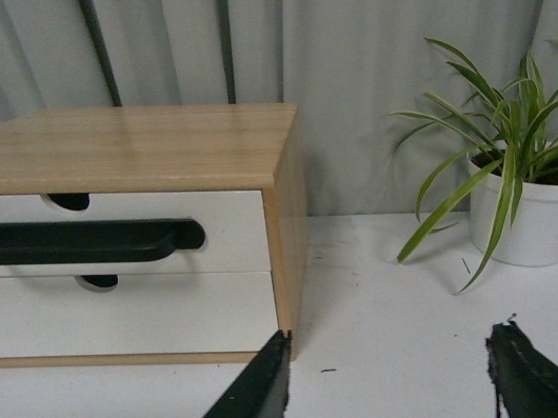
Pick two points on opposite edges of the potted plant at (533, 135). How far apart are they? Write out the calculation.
Physical size: about 27.1 cm
Opposite edges: (533, 264), (534, 59)
Size in pixels = sqrt((534 - 533)^2 + (264 - 59)^2) = 205 px
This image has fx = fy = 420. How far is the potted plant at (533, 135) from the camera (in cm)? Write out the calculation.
Distance from the camera = focal length * physical size / size in pixels = 420 * 27.1 / 205 = 55.5 cm
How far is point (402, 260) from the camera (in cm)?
58.1
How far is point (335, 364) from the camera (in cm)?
43.4
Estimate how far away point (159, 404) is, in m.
0.40
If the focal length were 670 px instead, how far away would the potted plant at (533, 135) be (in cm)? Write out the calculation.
Distance from the camera = focal length * physical size / size in pixels = 670 * 27.1 / 205 = 88.6 cm
